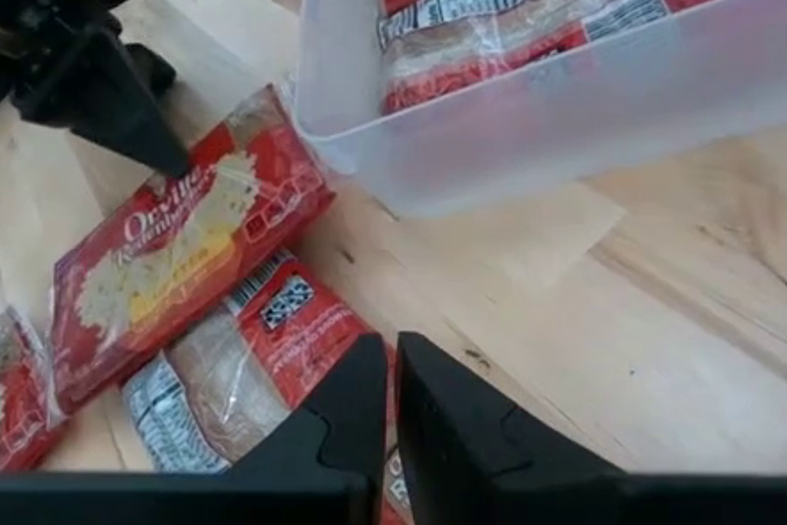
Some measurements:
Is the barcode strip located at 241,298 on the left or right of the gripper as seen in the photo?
Left.
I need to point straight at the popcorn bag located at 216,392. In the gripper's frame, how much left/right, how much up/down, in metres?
Left 0.059 metres, then down 0.074 metres.
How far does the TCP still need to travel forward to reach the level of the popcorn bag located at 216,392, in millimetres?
101 millimetres.
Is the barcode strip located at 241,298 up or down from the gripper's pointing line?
Down.
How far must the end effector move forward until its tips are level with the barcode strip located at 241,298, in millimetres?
127 millimetres.
